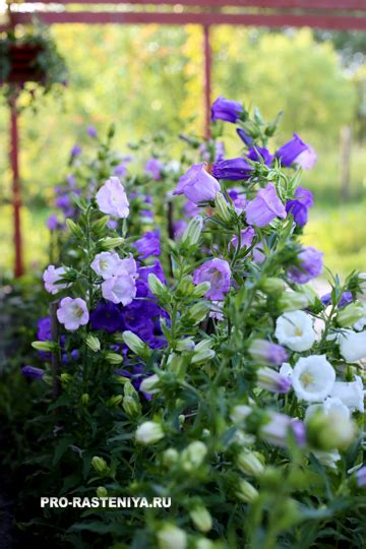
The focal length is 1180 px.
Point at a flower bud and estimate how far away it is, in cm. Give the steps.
Pixel: (329, 430)
Endpoints: (306, 430), (355, 431)
Span in the image = √((355 − 306)² + (431 − 430)²) = 49 px
Actual span ≈ 4.4 cm
Distance = focal length × actual span ÷ span in the image = 1180 × 4.4 ÷ 49 = 106.0 cm
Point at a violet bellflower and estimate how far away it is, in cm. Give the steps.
Pixel: (197, 184)
Endpoints: (178, 182), (220, 187)
Span in the image = √((220 − 178)² + (187 − 182)²) = 42 px
Actual span ≈ 4.7 cm
Distance = focal length × actual span ÷ span in the image = 1180 × 4.7 ÷ 42 = 132.0 cm
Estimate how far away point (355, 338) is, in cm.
126.9
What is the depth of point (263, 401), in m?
1.225
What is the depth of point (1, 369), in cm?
196.3
